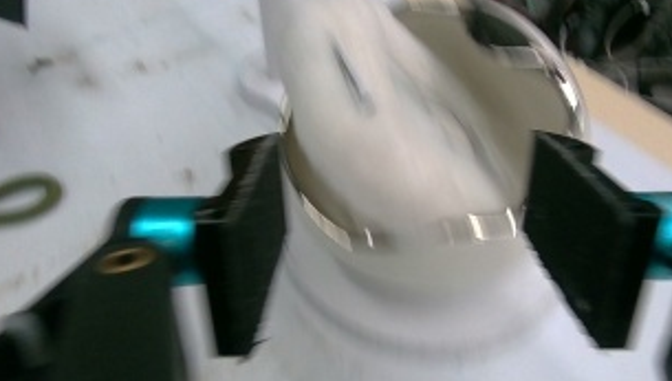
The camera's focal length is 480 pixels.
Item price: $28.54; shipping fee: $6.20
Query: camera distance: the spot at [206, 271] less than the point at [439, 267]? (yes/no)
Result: Yes.
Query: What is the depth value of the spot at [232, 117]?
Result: 0.327 meters.
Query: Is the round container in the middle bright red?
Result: No, the container is white.
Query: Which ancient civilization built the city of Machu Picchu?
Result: The Inca civilization built Machu Picchu.
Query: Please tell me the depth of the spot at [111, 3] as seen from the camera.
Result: 0.419 meters.
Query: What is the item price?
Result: $28.54
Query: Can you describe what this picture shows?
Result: A blurry close-up shows two black gripper fingers on either side of a white, round container with a shiny rim and something pale inside it, on a whitish surface.
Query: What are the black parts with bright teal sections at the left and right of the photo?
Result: The gripper's fingers
